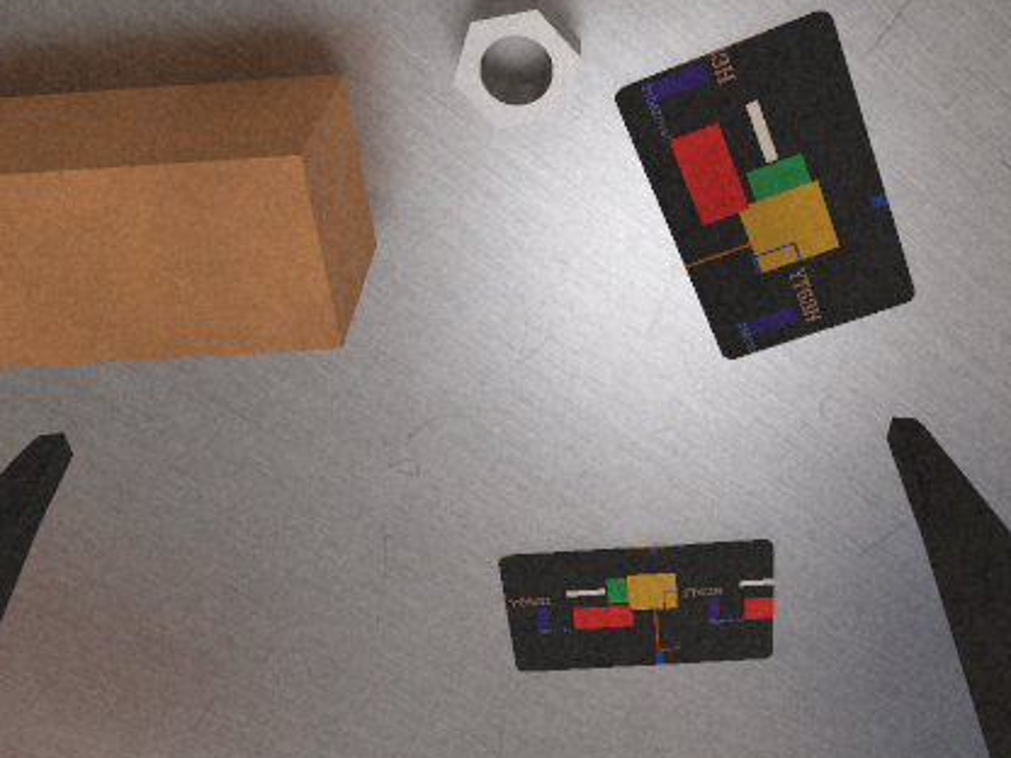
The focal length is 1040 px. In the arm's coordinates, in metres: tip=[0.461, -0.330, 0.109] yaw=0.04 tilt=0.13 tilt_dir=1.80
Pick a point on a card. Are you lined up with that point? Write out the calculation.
Card: pixel (769, 185)
Where the gripper would land: (522, 80)
Offset right in the image ~ 0.061 m
Offset up in the image ~ -0.028 m
Image right, in the arm's axes = (cos(yaw), sin(yaw)) = (cos(0.04), sin(0.04)) = (0.999, 0.040)
Image up, in the arm's axes = (-sin(yaw), cos(yaw)) = (-0.040, 0.999)
Move = offset right * image right + offset up * image up = 0.061 * (0.999, 0.040) + (-0.028) * (-0.040, 0.999) = (0.062, -0.026) m
New position = tip + move = (0.461, -0.330) + (0.062, -0.026) = (0.523, -0.356) m
Distance to move = sqrt(0.062**2 + (-0.026)**2) = 0.067 m
Lined up (within 0.02 m)? 0.067 >= 0.02, so no
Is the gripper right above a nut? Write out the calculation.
Nut: pixel (504, 93)
Where the gripper would land: (522, 80)
Offset right in the image ~ -0.004 m
Offset up in the image ~ -0.001 m
Image right, in the arm's axes = (cos(yaw), sin(yaw)) = (cos(0.04), sin(0.04)) = (0.999, 0.040)
Image up, in the arm's axes = (-sin(yaw), cos(yaw)) = (-0.040, 0.999)
Move = offset right * image right + offset up * image up = -0.004 * (0.999, 0.040) + (-0.001) * (-0.040, 0.999) = (-0.004, -0.001) m
New position = tip + move = (0.461, -0.330) + (-0.004, -0.001) = (0.457, -0.331) m
Distance to move = sqrt((-0.004)**2 + (-0.001)**2) = 0.004 m
Lined up (within 0.02 m)? 0.004 < 0.02, so yes
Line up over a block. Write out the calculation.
Block: pixel (98, 227)
Where the gripper would land: (522, 80)
Offset right in the image ~ -0.088 m
Offset up in the image ~ -0.015 m
Image right, in the arm's axes = (cos(yaw), sin(yaw)) = (cos(0.04), sin(0.04)) = (0.999, 0.040)
Image up, in the arm's axes = (-sin(yaw), cos(yaw)) = (-0.040, 0.999)
Move = offset right * image right + offset up * image up = -0.088 * (0.999, 0.040) + (-0.015) * (-0.040, 0.999) = (-0.087, -0.019) m
New position = tip + move = (0.461, -0.330) + (-0.087, -0.019) = (0.374, -0.349) m
Distance to move = sqrt((-0.087)**2 + (-0.019)**2) = 0.089 m
Lined up already (within 0.02 m)? 0.089 >= 0.02, so no
